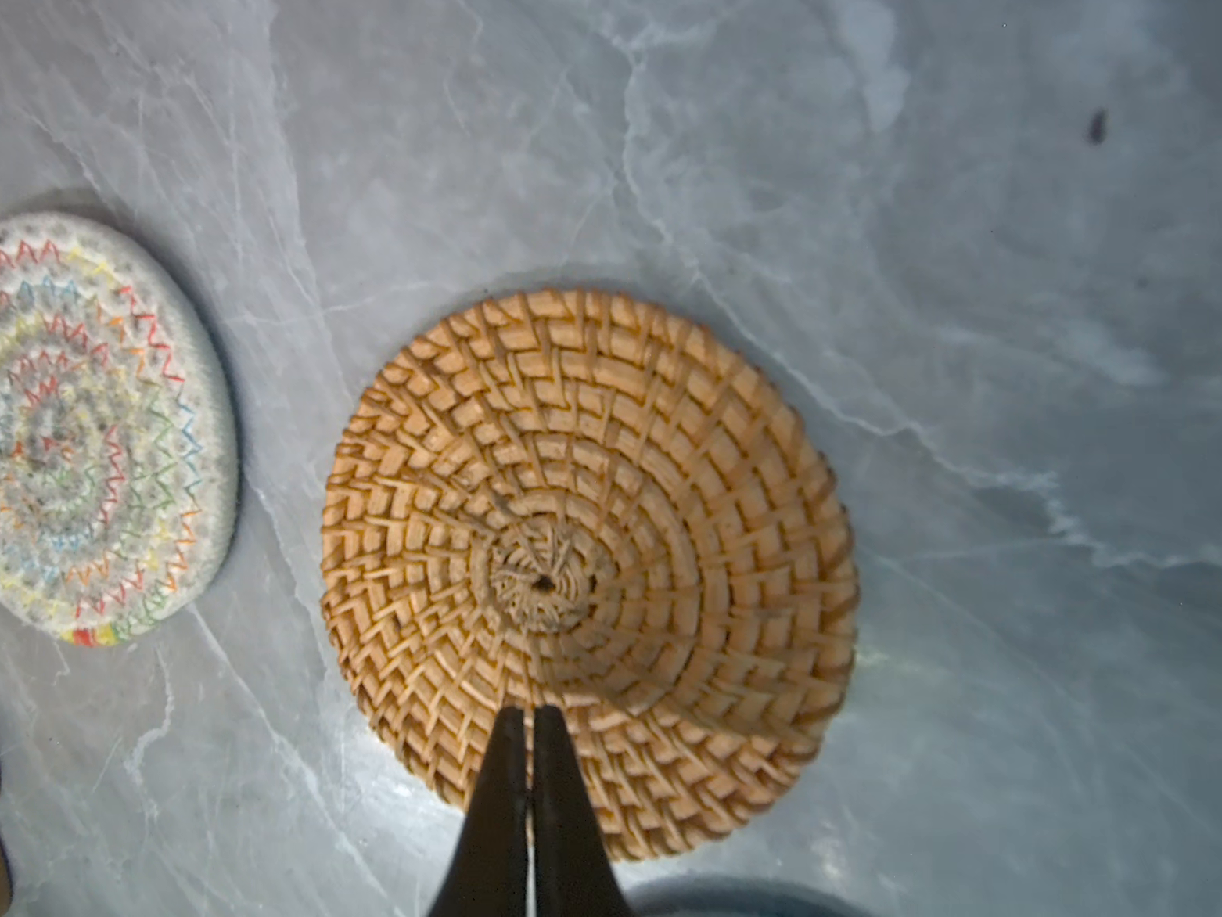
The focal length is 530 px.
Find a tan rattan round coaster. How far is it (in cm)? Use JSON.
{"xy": [584, 527], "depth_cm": 10.2}
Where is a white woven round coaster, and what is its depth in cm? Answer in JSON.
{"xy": [73, 410], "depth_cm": 13.5}
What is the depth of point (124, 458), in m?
0.131
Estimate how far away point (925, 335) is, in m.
0.087
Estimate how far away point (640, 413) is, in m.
0.096
